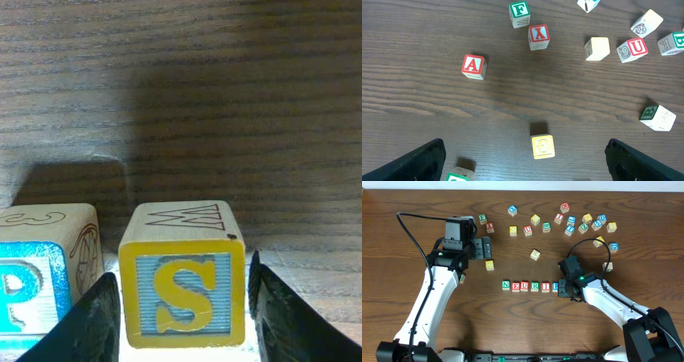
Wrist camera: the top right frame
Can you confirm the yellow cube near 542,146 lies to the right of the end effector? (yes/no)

yes

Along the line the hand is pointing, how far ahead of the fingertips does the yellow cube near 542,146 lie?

Around 0.102 m forward.

